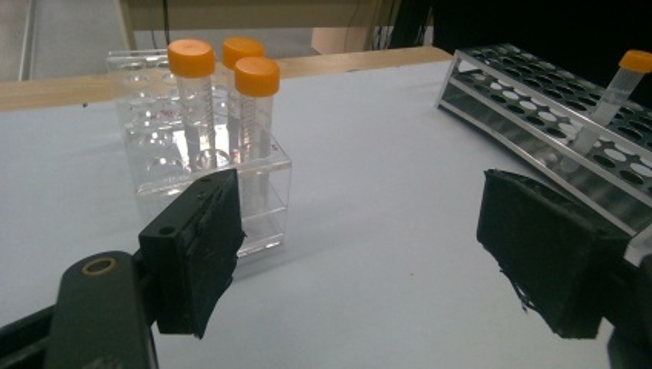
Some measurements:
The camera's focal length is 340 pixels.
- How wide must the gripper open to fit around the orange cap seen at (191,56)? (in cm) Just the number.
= 2.1
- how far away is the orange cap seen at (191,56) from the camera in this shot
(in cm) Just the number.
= 15.2
